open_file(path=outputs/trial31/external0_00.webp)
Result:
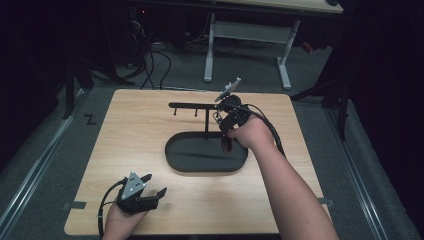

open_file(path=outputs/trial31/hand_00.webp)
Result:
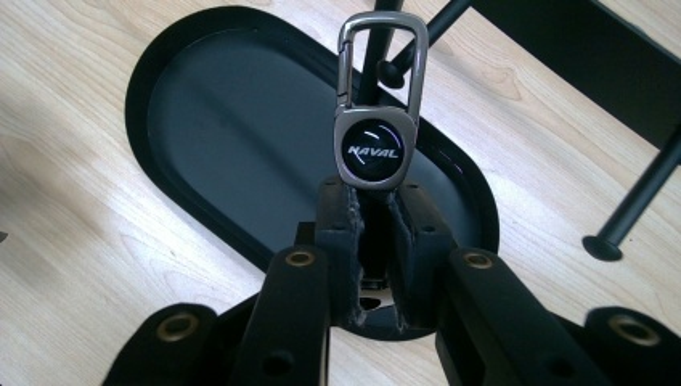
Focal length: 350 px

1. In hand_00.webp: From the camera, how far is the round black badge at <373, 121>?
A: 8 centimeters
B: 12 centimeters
A
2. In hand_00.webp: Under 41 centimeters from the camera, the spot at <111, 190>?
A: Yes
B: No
A
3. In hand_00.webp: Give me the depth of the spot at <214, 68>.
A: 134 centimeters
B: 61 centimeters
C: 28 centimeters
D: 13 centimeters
C
